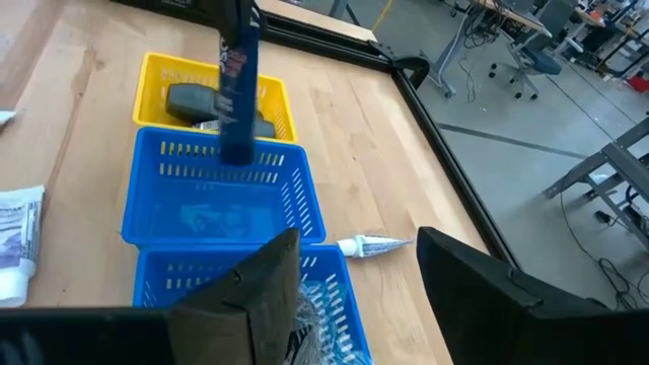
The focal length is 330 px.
Operator: how far to the white tube at column 21, row 202 from the fingertips
Give it in cm. Number only.
Robot: 28.4
